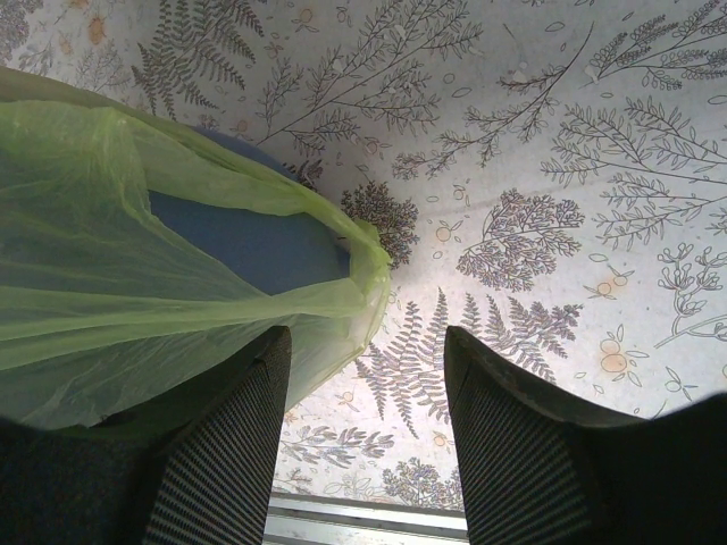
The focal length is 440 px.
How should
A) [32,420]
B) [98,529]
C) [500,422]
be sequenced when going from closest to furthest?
[98,529] → [500,422] → [32,420]

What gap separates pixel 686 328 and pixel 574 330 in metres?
0.054

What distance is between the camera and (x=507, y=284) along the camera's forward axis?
10.39 inches

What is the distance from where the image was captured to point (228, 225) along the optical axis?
0.184m

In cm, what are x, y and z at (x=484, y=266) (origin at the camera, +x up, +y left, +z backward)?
(0.8, -7.2, -26.8)

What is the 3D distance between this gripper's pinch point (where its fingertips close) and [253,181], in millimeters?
90

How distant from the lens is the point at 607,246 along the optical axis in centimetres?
23.6

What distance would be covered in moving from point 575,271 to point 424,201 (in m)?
0.097

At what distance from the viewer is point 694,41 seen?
0.666 ft

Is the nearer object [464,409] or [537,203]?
[464,409]

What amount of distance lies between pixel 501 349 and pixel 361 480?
0.160 meters

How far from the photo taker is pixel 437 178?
10.63 inches

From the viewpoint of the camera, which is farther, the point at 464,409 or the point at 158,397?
the point at 464,409

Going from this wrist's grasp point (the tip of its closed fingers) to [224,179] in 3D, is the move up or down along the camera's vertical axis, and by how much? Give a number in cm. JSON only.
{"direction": "up", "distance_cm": 5.8}

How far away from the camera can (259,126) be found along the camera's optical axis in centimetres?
31.7

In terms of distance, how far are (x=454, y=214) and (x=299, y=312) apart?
129mm

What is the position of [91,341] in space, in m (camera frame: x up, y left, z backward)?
(-0.016, 0.068, -0.109)

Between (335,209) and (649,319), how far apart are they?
179mm

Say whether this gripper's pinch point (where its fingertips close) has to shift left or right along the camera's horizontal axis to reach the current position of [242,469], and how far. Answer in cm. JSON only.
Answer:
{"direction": "left", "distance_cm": 2.6}

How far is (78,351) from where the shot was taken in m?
0.111

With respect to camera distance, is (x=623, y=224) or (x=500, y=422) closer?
(x=500, y=422)

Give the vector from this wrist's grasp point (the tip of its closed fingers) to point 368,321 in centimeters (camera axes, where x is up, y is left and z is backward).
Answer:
(-0.7, -0.2, -10.9)

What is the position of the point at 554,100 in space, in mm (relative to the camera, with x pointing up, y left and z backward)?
(95, -101, -233)

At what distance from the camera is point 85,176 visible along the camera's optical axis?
12.1 cm

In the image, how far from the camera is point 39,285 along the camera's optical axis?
10.6 centimetres

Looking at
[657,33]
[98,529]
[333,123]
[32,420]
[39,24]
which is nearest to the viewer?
[98,529]

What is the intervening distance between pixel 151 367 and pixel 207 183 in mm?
71
